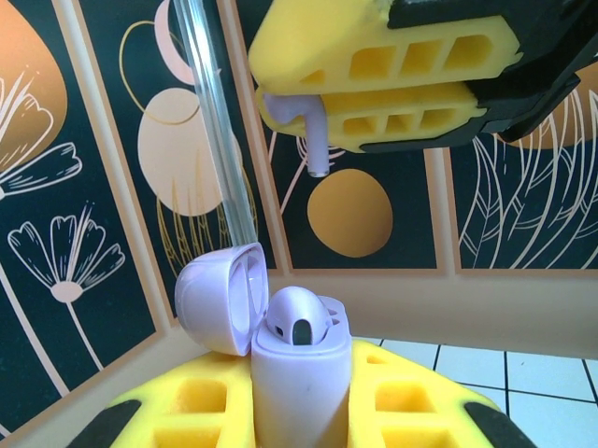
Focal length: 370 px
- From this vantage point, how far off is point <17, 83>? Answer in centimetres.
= 48
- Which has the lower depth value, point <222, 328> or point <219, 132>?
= point <222, 328>
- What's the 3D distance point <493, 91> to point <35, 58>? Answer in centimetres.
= 60
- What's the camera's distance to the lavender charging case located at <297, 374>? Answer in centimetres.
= 6
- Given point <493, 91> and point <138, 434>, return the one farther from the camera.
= point <493, 91>
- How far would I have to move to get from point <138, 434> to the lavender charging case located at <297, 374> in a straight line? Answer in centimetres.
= 3
